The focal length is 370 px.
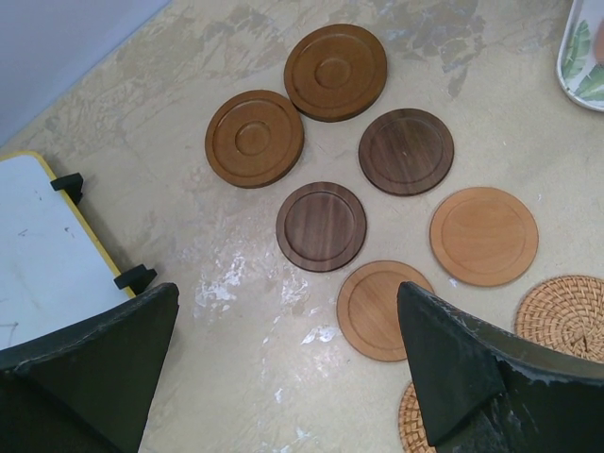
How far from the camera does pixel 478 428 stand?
0.080 metres

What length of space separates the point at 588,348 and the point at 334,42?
0.369 metres

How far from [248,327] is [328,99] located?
0.806 feet

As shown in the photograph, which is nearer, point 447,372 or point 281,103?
point 447,372

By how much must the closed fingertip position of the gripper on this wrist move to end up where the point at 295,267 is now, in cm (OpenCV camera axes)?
(-0.3, 1.2, 21.4)

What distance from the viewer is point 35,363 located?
0.234 ft

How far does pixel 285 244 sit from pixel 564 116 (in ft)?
0.940

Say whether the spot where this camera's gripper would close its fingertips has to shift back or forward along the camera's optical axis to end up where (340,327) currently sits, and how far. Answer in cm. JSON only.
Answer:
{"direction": "forward", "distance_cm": 18.7}

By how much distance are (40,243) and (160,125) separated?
7.09 inches

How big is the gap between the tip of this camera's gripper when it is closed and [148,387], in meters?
0.059

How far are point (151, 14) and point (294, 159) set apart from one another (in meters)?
0.296

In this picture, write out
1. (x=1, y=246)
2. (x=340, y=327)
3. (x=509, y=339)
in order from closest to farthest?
(x=509, y=339) → (x=340, y=327) → (x=1, y=246)

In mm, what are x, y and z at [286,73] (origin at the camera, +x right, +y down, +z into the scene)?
(-22, -169, 396)

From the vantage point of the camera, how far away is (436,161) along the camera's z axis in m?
0.345

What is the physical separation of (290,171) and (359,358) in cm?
19.5

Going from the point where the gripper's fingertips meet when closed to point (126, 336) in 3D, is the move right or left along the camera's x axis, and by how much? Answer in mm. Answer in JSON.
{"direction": "left", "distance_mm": 44}

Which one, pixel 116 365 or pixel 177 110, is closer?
pixel 116 365

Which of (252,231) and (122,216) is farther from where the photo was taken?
(122,216)

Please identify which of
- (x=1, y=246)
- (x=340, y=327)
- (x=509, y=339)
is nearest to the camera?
(x=509, y=339)

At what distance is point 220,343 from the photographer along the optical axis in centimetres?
36.4

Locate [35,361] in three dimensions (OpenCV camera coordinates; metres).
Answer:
(-0.054, 0.026, 0.072)

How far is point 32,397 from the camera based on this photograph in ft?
0.225

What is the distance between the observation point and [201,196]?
401 mm

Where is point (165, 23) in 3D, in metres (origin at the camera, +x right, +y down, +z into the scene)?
(-0.179, -0.262, 0.462)

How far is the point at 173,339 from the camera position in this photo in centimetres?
37.6

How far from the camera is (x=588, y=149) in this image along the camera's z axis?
1.065 ft

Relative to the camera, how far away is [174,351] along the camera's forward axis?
1.226 feet
